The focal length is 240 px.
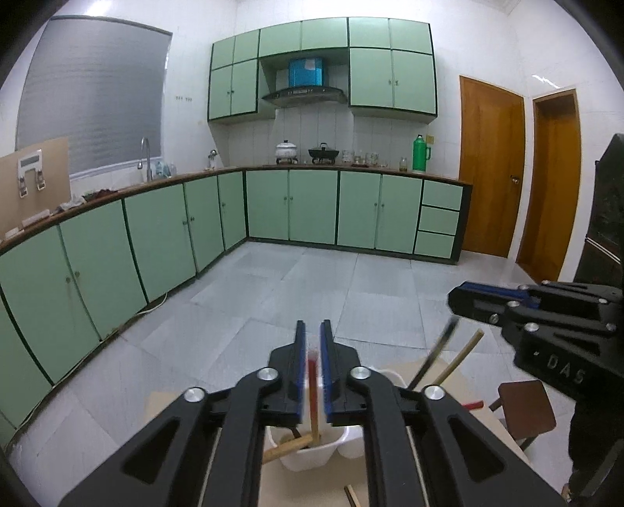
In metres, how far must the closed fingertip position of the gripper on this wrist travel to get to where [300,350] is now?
0.038

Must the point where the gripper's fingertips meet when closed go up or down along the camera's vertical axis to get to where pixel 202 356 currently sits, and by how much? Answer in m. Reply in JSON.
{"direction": "down", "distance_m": 0.410}

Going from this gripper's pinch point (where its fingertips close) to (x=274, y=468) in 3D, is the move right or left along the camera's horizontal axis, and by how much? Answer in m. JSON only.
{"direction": "left", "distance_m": 0.049}

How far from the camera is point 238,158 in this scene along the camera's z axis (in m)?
2.650

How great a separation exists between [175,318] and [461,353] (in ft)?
4.837

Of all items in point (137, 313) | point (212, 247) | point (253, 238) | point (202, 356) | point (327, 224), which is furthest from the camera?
point (253, 238)

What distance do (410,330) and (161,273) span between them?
158.6cm

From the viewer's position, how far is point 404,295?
1551 mm

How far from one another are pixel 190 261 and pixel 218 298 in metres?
0.403

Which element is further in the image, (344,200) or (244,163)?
(244,163)

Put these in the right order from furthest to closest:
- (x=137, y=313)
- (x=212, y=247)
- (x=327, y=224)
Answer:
(x=327, y=224) → (x=212, y=247) → (x=137, y=313)

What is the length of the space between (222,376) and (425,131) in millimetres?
2671

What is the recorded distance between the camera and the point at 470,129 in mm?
1808

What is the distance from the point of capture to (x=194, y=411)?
56mm

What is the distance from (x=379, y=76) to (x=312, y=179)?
117.0cm

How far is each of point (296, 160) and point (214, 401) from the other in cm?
249.0

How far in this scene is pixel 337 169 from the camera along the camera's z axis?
1940mm

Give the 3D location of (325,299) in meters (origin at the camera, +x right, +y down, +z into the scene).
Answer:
(0.090, 0.218, 1.519)

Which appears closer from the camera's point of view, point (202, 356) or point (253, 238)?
point (202, 356)

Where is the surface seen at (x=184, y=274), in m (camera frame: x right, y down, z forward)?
(-0.933, 0.070, 1.579)

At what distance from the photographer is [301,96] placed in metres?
1.847

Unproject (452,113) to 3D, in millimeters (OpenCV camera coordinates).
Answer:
(1476, -1588, 1803)

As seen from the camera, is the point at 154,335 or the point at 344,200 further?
the point at 344,200

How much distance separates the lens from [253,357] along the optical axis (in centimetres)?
105.0

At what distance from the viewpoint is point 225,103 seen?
1996 millimetres

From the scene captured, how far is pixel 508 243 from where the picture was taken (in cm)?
215.9

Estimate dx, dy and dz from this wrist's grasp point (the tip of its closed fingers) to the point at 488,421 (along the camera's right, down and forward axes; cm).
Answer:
(29.3, 22.5, 11.8)
